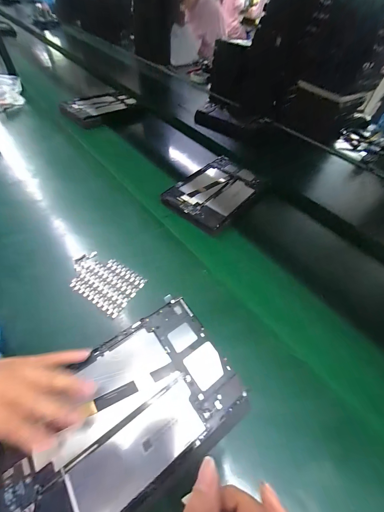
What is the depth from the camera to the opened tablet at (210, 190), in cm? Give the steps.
Edge pixels: (183, 218), (237, 165)
Physical size across the view ≈ 17.1 cm
Size in the image = √((237 - 183)² + (218 - 165)²) = 76 px
Focal length ≈ 220 px
Depth = focal length · physical size / size in the image = 220 · 17.1 / 76 = 49.5 cm
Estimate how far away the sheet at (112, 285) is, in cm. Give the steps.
Edge pixels: (75, 258), (130, 300)
Physical size across the view ≈ 11.3 cm
Size in the image = √((130 - 75)² + (300 - 258)²) = 69 px
Depth = focal length · physical size / size in the image = 220 · 11.3 / 69 = 36.0 cm
